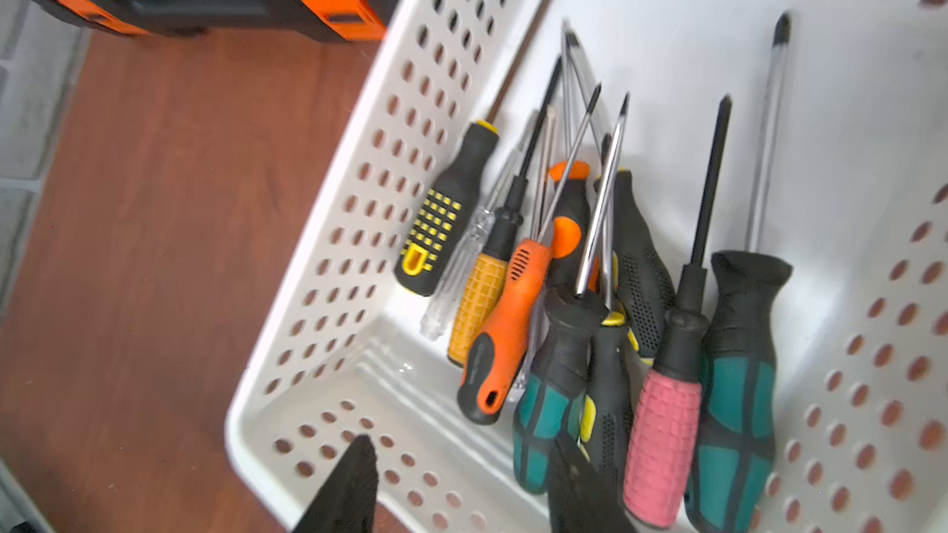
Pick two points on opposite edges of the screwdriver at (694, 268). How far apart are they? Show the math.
True span ≈ 16.8 cm
Edges: (646, 524), (727, 96)
Span in the image = √((727 - 646)² + (524 - 96)²) = 436 px
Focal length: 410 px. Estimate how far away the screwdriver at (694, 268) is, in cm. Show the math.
Depth = focal length · true span / span in the image = 410 · 16.8 / 436 = 15.8 cm
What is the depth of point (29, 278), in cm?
39.6
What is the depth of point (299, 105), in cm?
28.7
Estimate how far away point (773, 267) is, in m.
0.163
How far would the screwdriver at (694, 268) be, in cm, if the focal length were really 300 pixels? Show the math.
Depth = focal length · true span / span in the image = 300 · 16.8 / 436 = 11.6 cm
